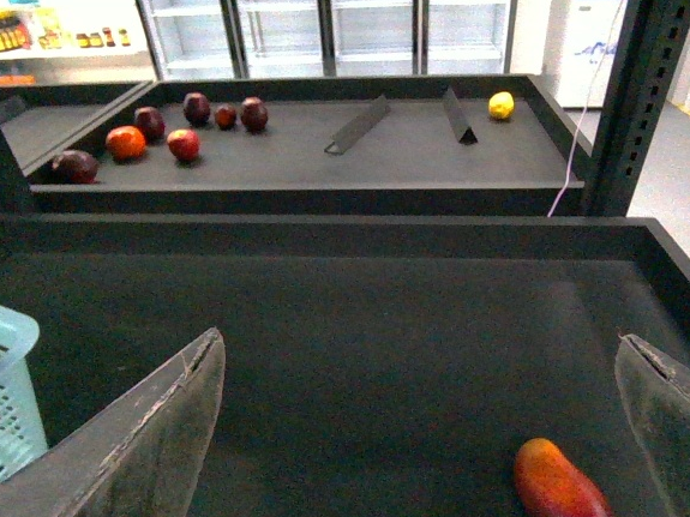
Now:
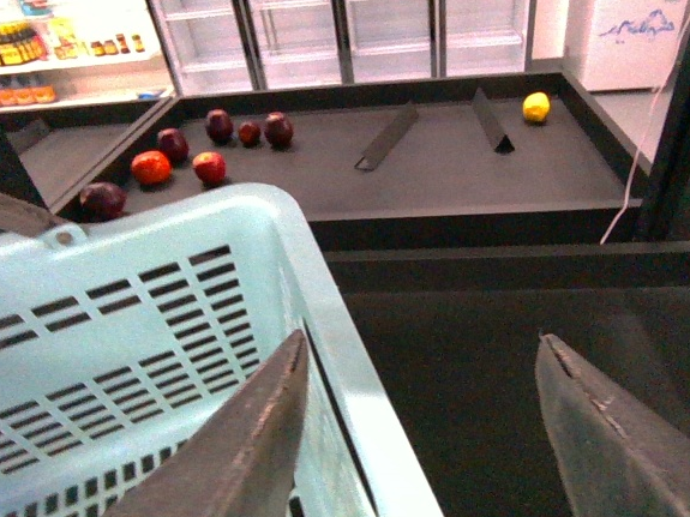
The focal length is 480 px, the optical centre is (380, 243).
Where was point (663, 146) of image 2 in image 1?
[601, 128]
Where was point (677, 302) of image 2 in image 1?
[611, 273]
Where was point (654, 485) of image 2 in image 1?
on the gripper
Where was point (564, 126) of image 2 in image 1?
[526, 124]
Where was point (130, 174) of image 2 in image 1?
[104, 147]
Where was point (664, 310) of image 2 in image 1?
[599, 279]
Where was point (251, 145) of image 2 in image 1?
[227, 128]
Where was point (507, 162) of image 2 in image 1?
[468, 151]
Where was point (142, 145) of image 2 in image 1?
[118, 121]
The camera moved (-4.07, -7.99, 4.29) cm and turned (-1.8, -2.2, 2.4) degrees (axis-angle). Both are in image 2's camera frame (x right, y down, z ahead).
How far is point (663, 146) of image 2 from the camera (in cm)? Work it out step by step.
In image 1: (601, 128)
Lens distortion: small
Corrected for the turn = (601, 128) rotated by (1.8, 2.2, -2.4) degrees = (620, 100)
Parallax in y = 100 - 146 = -46 px
Pixels from centre = 100 - 243 = -143 px
Depth = (focal length · move down - pixels from centre · move ahead) / parallax = (480 · (-7.99) - (-143) · 4.29) / (-46) = (-3835.2 - (-613.47)) / (-46) = -3221.73 / (-46) = 70.0 cm
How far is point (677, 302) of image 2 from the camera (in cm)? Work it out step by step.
In image 1: (611, 273)
Lens distortion: small
Corrected for the turn = (611, 273) rotated by (1.8, 2.2, -2.4) degrees = (635, 248)
Parallax in y = 248 - 302 = -54 px
Pixels from centre = 248 - 243 = 5 px
Depth = (focal length · move down - pixels from centre · move ahead) / parallax = (480 · (-7.99) - 5 · 4.29) / (-54) = (-3835.2 - 21.45) / (-54) = -3856.65 / (-54) = 71.4 cm
